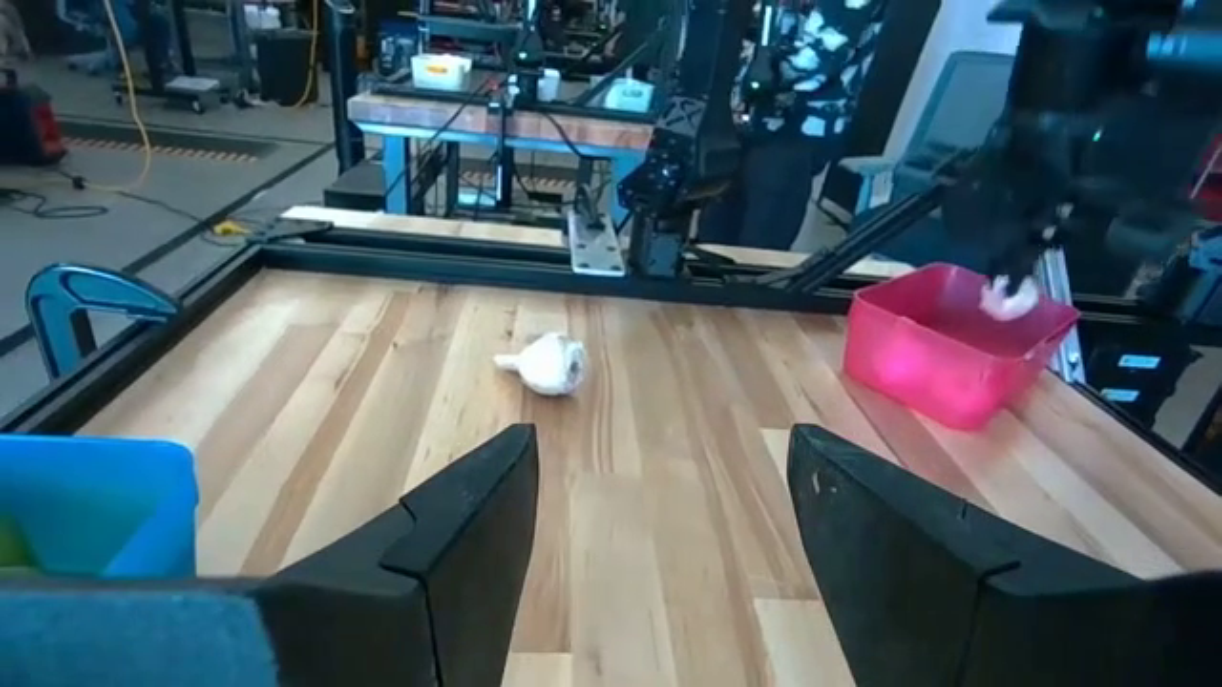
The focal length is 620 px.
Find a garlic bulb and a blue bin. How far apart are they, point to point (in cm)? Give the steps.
Garlic bulb: pixel (548, 363), depth ~ 41.1 cm
Blue bin: pixel (100, 495), depth ~ 24.8 cm
Offset in the image plane ~ 17.2 cm
Depth offset = 41.1 - 24.8 = 16.3 cm
Total distance = sqrt(offset in the image plane**2 + depth offset**2) = sqrt(17.2**2 + 16.3**2) = 23.7 cm
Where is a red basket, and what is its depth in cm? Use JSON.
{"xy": [951, 361], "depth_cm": 43.5}
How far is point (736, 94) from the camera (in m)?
0.546
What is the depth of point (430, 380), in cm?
43.0
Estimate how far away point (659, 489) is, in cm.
36.0
